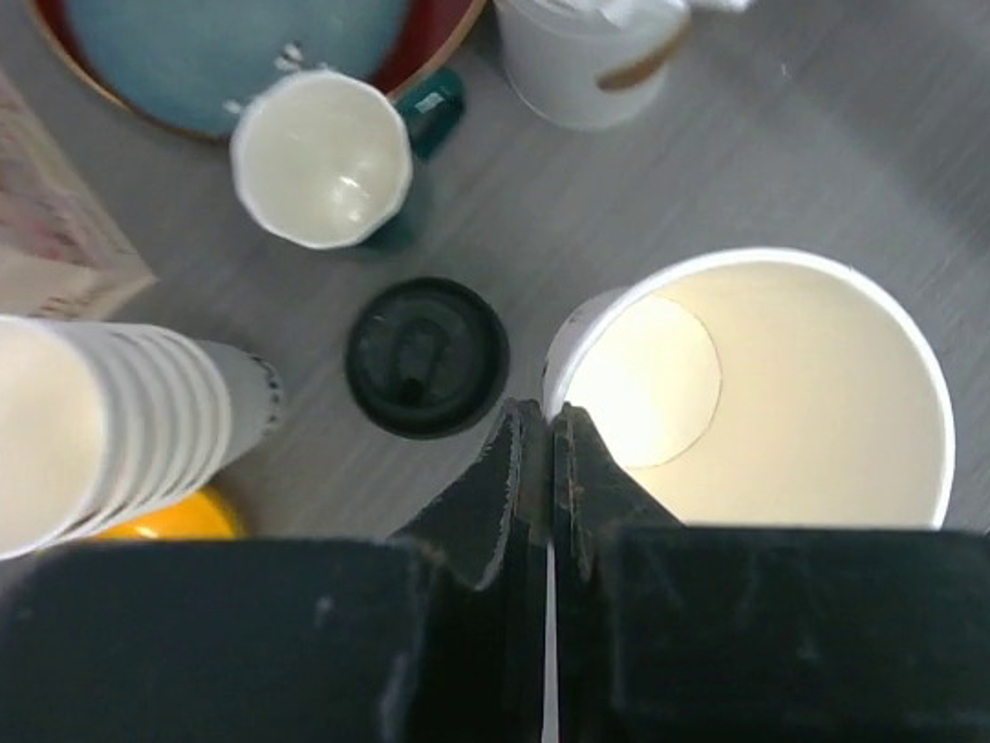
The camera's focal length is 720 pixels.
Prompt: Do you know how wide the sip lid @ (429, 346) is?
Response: 9 cm

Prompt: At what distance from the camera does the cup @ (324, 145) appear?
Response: 39 cm

